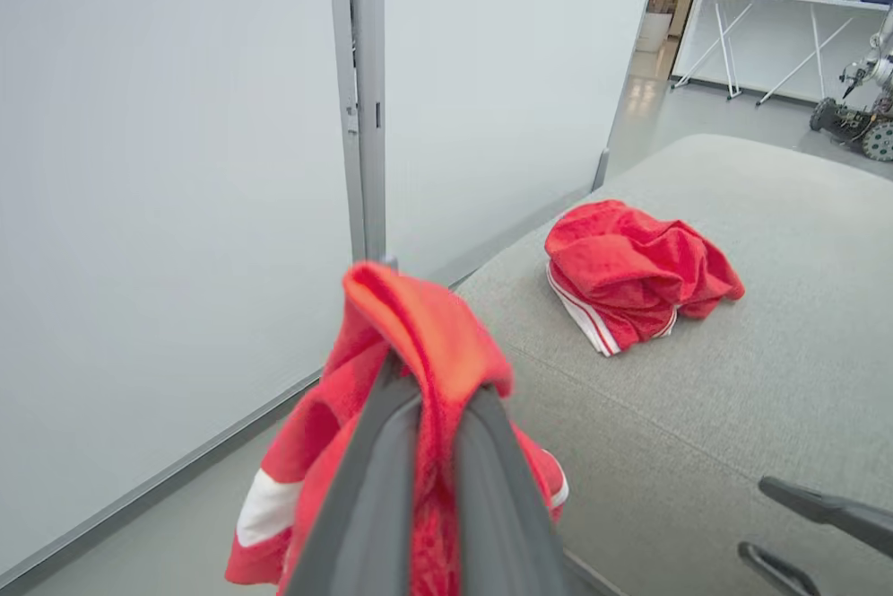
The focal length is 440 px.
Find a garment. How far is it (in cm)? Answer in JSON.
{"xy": [637, 270], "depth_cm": 40.5}
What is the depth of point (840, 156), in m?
2.313
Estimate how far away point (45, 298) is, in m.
0.417
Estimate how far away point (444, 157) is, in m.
0.805
